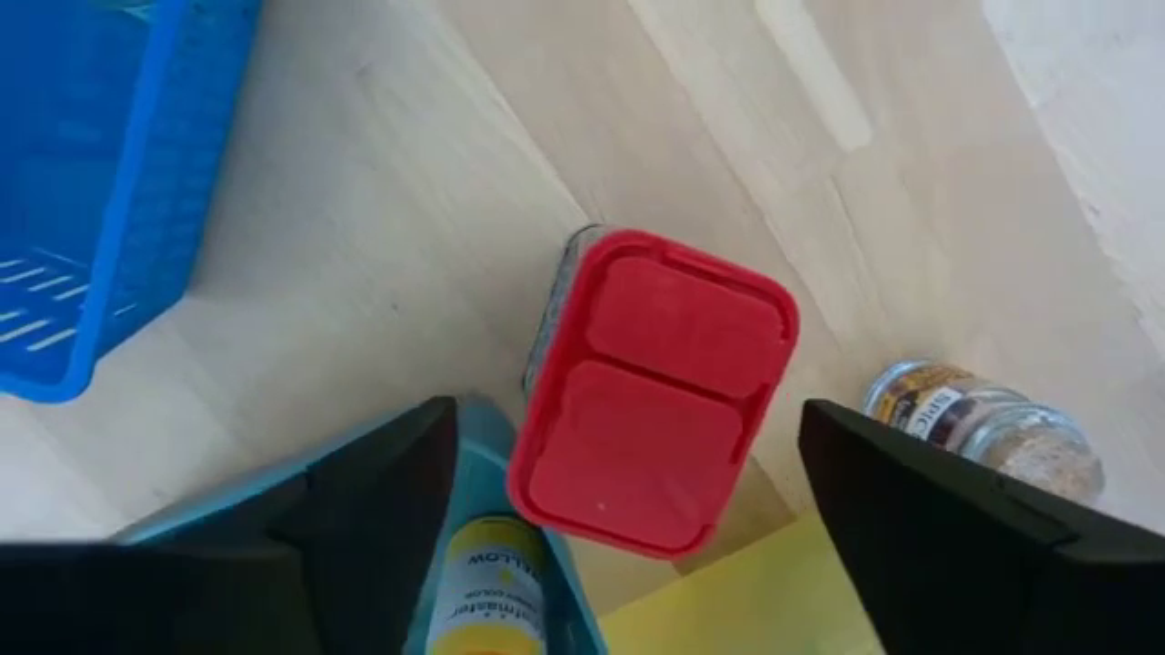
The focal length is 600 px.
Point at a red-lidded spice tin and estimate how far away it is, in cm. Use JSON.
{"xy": [652, 386], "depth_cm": 12.1}
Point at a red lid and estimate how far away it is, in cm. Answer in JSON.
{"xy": [547, 392], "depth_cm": 12.1}
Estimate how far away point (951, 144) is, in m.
0.196
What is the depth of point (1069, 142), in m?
0.198
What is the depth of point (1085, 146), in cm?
19.8
